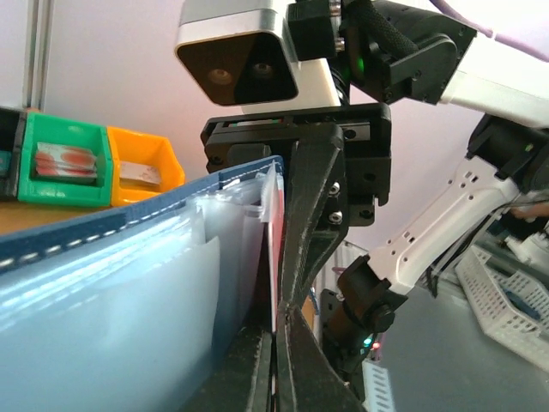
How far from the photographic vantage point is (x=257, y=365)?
0.212ft

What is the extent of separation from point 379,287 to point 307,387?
1.371 ft

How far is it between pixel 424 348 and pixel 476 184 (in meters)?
0.356

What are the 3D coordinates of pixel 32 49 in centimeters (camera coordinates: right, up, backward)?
(-49.9, 32.1, -69.3)

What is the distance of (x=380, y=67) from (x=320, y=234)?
125 mm

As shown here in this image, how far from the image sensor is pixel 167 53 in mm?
672

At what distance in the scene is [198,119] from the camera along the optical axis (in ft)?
2.360

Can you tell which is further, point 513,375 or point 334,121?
point 513,375

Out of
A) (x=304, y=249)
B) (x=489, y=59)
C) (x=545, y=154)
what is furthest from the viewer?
(x=545, y=154)

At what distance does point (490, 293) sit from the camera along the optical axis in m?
0.748

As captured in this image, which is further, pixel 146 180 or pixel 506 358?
pixel 506 358

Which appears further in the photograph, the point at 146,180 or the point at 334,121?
the point at 146,180

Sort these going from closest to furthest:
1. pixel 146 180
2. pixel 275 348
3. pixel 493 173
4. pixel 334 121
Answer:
pixel 275 348
pixel 334 121
pixel 493 173
pixel 146 180

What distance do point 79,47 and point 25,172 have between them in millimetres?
361

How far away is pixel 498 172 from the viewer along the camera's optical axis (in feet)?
1.256

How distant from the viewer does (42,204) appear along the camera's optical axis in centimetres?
51.3

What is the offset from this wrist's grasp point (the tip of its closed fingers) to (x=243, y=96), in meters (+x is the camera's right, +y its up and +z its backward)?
(-0.013, 0.081, -0.053)

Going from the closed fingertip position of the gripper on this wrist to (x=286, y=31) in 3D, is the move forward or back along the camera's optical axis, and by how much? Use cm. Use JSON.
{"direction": "forward", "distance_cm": 2.4}

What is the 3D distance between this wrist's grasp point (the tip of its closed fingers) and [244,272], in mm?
16

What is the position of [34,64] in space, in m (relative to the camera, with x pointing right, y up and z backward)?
(-0.506, 0.296, -0.709)

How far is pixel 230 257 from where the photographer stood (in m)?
0.095

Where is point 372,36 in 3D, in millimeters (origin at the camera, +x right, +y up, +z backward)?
(66, 108, -217)

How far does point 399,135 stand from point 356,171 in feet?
1.852

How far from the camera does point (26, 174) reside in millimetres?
474

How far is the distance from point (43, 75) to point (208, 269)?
2.814 feet

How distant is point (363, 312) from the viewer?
1.477 ft

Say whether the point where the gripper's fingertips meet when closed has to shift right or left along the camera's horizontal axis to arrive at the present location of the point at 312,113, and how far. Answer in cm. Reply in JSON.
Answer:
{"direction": "right", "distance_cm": 2.0}
